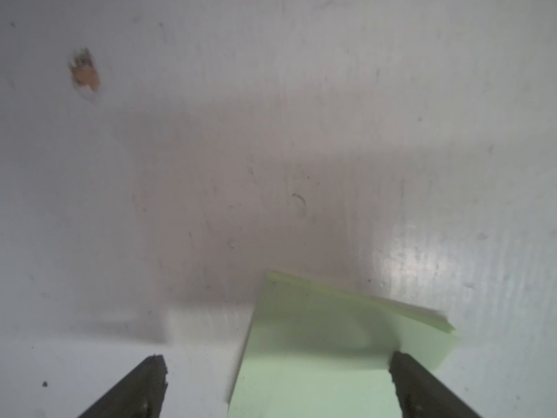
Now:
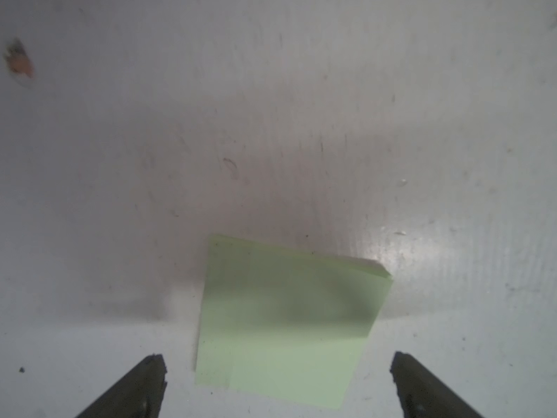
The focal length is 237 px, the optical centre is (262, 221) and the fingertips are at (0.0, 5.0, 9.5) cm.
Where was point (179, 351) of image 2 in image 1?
[213, 381]
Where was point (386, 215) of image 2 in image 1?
[459, 266]
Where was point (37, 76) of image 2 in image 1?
[103, 90]
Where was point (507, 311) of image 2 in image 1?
out of view
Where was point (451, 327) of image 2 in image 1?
[507, 385]
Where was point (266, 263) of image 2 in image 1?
[322, 305]
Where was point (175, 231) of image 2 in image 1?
[229, 262]
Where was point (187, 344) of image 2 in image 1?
[223, 374]
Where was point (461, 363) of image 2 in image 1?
out of view
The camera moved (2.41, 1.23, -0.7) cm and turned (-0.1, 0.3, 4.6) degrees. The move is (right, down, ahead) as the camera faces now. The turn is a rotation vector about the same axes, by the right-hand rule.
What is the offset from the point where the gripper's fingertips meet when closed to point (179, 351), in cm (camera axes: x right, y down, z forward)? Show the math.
Same point in image 1: (213, 381)
Lens distortion: small
Corrected for the turn = (213, 381) rotated by (0.1, -0.3, -4.6) degrees = (225, 384)
Shift in x = 225 - 179 = 46 px
Pixels from centre = 225 - 262 = -37 px
Depth = (focal length * move right - pixels from centre * move ahead) / shift = (237 * 2.41 - (-37) * (-0.7)) / 46 = (571.17 - 25.9) / 46 = 545.27 / 46 = 11.9 cm
Right of the camera: about -4.2 cm
Down from the camera: about 6.2 cm
Offset = (right, down, depth) - fingertips = (-4.2, 6.2, 11.9) - (0.0, 5.0, 9.5) = (-4.2, 1.2, 2.4) cm
Would the fingertips close on that exact spot? no
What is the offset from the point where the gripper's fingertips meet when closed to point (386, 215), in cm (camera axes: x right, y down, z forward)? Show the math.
Same point in image 1: (459, 266)
Lens distortion: small
Corrected for the turn = (459, 266) rotated by (0.1, -0.3, -4.6) degrees = (460, 250)
Shift in x = 460 - 386 = 74 px
Pixels from centre = 460 - 262 = 198 px
Depth = (focal length * move right - pixels from centre * move ahead) / shift = (237 * 2.41 - 198 * (-0.7)) / 74 = (571.17 - (-138.6)) / 74 = 709.77 / 74 = 9.6 cm
Right of the camera = (x - centre x) * depth / focal length = (386 - 262) * 9.6 / 237 = 5.0 cm
Down from the camera = (y - centre y) * depth / focal length = (215 - 221) * 9.6 / 237 = -0.2 cm
Offset = (right, down, depth) - fingertips = (5.0, -0.2, 9.6) - (0.0, 5.0, 9.5) = (5.0, -5.2, 0.1) cm
Would the fingertips close on that exact spot? no
